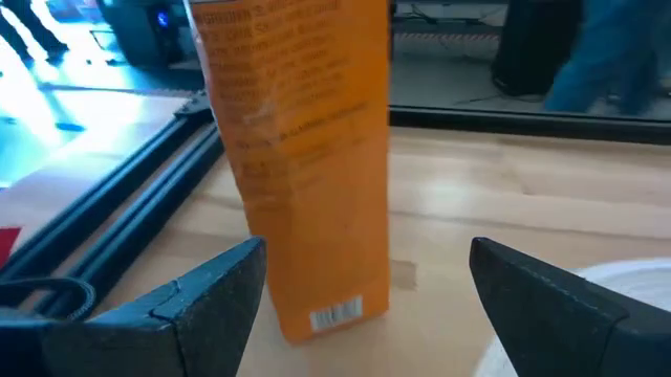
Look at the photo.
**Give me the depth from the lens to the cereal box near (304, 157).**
That's 12.5cm.

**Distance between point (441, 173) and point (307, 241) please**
Estimated: 20.4cm.

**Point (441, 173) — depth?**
Estimated at 31.6cm.

